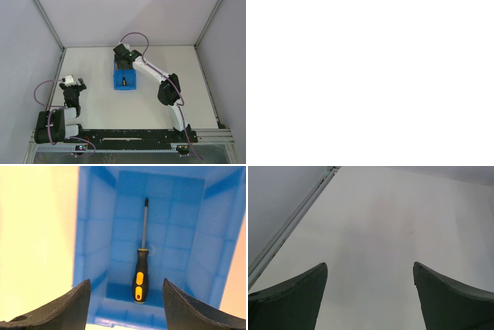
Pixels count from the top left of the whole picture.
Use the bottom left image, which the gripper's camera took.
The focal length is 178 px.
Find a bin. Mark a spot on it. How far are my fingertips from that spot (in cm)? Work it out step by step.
Where the fingertips would meet: pixel (126, 285), depth ≈ 14.9 cm
Bin: pixel (92, 228), depth ≈ 19.4 cm
Forward = object depth − fingertip depth = 19.4 − 14.9 = 4.5 cm
Right of the fingertips ≈ -3.8 cm
Down from the fingertips ≈ -5.7 cm
Total distance = √(forward² + right² + down²) = √(4.5² + (-3.8)² + (-5.7)²) = 8.2 cm
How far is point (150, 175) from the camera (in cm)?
25.5
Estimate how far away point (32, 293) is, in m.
0.326
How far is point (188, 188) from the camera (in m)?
0.252
